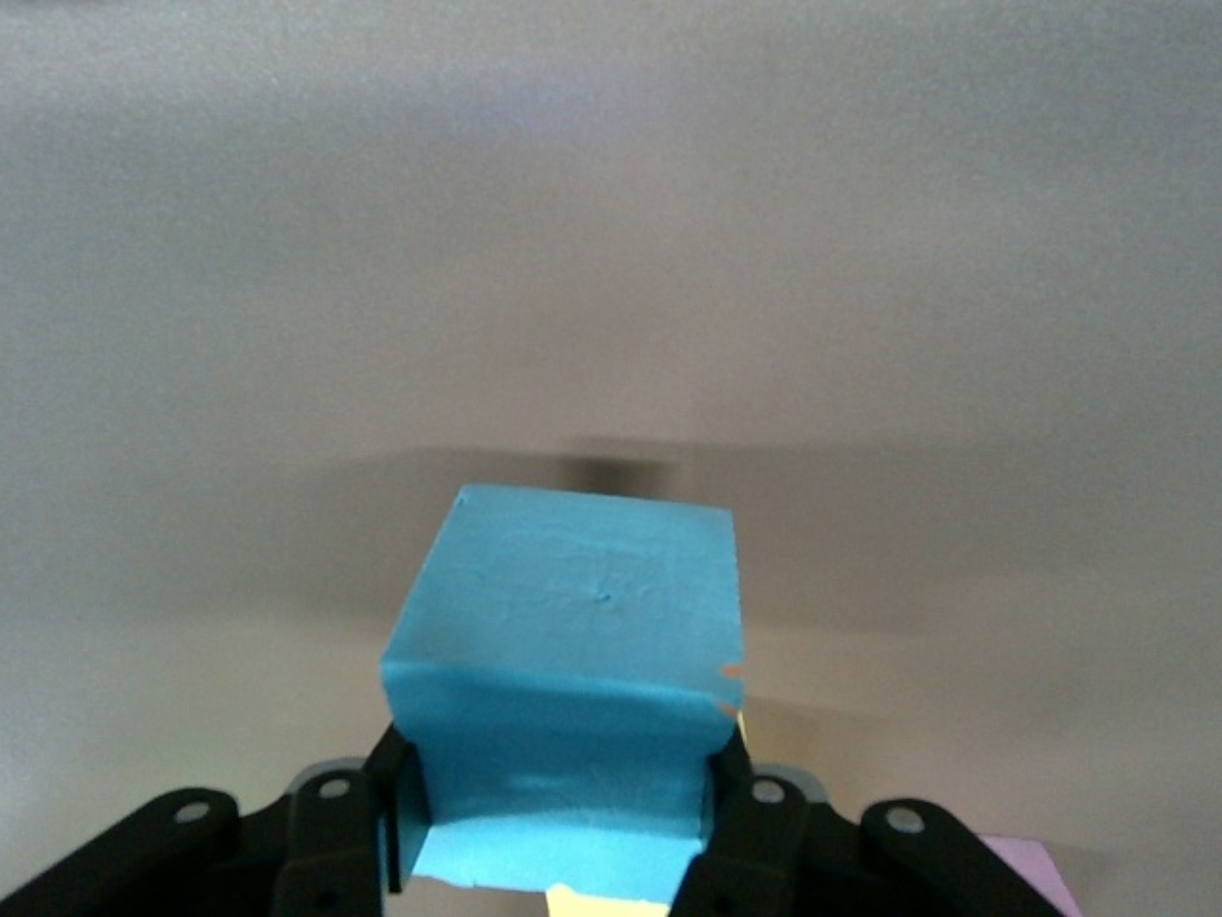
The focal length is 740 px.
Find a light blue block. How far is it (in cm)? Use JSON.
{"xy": [562, 663], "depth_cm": 12.2}
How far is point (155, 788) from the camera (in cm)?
29.0
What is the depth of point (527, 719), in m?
0.123
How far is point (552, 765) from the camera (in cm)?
12.8
